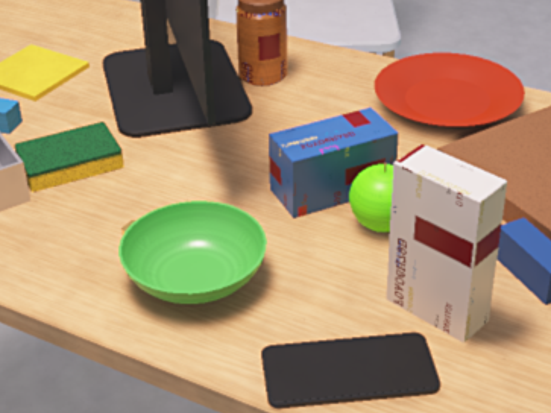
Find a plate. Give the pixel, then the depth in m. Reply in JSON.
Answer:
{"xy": [450, 88], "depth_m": 1.288}

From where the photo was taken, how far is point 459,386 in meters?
0.881

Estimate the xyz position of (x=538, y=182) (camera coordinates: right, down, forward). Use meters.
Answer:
(0.277, -0.025, 1.071)

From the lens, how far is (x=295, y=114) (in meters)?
1.252

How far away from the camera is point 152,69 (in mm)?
1257

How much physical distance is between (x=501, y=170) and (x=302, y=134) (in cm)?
21.8

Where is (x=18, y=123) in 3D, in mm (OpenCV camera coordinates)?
(-319, -103, 1243)

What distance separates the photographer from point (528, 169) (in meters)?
1.092

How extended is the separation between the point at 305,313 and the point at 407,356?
0.362 ft

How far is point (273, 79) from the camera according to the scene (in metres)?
1.303

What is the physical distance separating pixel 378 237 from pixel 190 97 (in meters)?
0.352

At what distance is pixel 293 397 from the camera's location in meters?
0.863

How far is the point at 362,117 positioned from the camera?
110.1cm

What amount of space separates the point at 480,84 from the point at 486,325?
17.54 inches

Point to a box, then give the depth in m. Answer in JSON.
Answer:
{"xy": [443, 240], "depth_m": 0.879}

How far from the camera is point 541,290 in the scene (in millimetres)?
961
